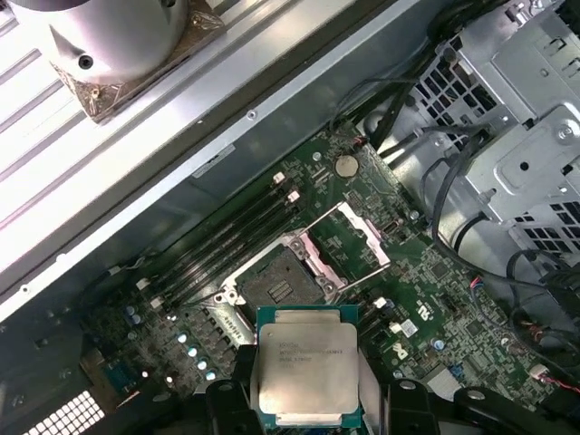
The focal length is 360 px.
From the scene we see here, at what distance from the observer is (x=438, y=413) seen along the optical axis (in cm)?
10.6

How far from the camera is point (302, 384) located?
15.3 centimetres

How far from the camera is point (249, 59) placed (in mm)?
351

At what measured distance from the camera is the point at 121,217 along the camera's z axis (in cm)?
17.3

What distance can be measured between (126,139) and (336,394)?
30.9 centimetres

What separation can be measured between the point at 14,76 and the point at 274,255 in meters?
0.319

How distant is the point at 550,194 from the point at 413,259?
0.112 metres

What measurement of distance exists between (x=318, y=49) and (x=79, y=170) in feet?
0.933

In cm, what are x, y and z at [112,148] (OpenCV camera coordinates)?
(-17.2, -7.2, 35.1)

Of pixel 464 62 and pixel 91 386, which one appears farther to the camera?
pixel 91 386

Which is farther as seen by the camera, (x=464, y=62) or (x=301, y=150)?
(x=301, y=150)

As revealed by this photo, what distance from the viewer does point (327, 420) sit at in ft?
0.501

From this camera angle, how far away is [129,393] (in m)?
0.302

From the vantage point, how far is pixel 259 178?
32.2 cm

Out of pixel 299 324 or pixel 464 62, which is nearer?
pixel 299 324

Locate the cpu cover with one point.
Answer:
(367, 232)

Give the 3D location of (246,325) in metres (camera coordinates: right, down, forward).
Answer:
(-0.035, 0.089, 0.308)

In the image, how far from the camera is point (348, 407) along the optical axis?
0.501ft
